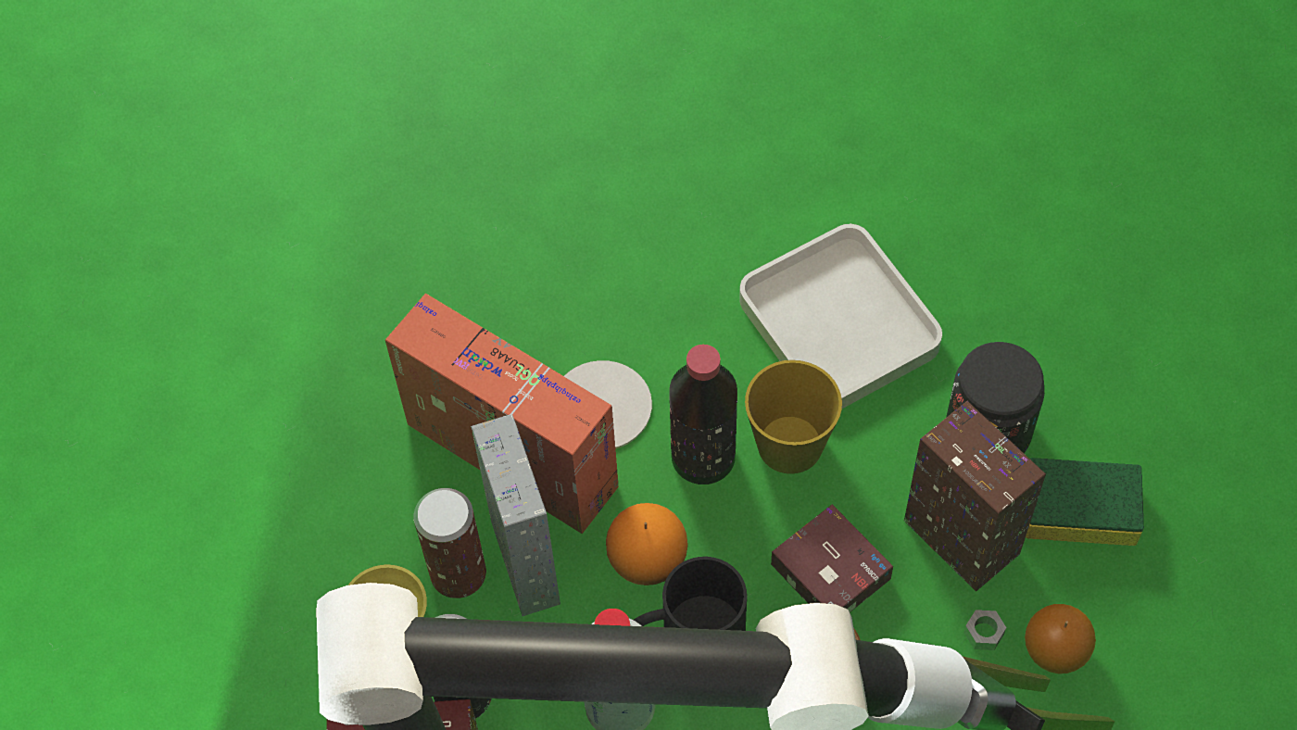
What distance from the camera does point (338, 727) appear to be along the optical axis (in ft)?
5.846

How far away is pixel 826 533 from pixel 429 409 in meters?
0.392

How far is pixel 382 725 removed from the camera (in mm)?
1391

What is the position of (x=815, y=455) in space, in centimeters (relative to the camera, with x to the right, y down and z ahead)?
(15.9, 8.6, 194.5)

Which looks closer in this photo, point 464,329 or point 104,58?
point 464,329

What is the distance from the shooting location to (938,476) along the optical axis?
1.819 metres

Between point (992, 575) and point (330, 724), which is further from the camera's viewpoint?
point (992, 575)

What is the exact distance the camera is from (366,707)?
1.327 meters

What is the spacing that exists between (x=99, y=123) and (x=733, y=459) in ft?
2.607

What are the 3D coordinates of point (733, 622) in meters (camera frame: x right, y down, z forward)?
(0.075, 0.227, 1.808)

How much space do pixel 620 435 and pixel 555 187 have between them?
305mm

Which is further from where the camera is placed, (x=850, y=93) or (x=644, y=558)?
(x=850, y=93)

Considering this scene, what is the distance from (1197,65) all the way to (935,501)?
2.156ft

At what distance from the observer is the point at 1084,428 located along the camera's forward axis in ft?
6.537

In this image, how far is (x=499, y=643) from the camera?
1.339 m

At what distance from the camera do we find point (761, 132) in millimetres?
2177

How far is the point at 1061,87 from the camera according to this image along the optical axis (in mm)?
2197
